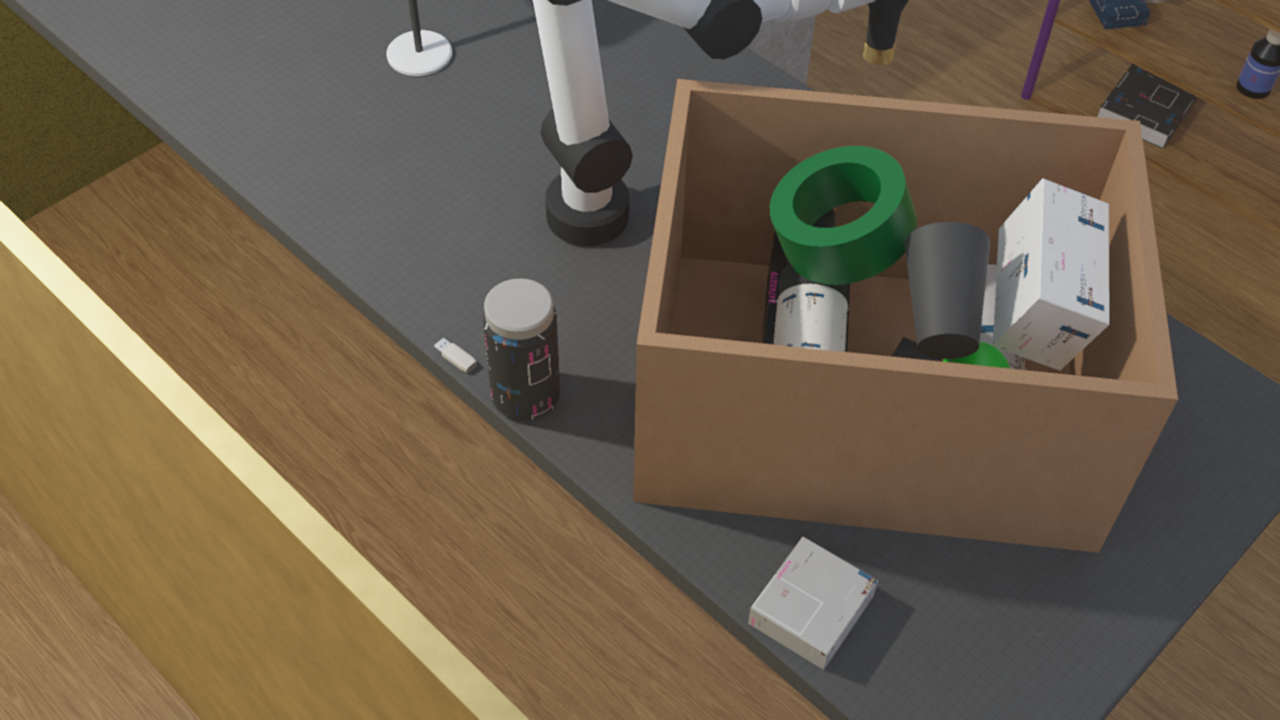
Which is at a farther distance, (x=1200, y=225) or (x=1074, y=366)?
(x=1200, y=225)

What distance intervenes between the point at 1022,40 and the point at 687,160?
1809 millimetres

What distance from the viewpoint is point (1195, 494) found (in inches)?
50.31

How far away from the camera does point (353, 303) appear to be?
1.428 metres

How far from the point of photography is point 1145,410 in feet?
3.547

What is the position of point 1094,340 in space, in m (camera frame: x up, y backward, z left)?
(0.017, -1.278, -0.400)

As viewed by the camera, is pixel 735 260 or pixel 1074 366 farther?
pixel 735 260

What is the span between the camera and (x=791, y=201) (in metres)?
1.230

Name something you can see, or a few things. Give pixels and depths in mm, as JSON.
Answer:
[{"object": "box", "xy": [812, 602], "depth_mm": 1175}]

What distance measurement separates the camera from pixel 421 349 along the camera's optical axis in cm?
136.6

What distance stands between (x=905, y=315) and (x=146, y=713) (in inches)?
48.90

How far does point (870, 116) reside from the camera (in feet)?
4.152

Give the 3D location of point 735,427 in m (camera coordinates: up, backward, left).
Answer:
(-0.054, -1.160, -0.076)

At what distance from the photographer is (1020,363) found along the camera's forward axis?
50.81 inches

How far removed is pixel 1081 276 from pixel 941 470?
0.623ft

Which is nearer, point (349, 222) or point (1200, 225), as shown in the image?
point (349, 222)

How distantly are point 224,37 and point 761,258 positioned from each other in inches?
26.63

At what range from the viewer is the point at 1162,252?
2574 millimetres
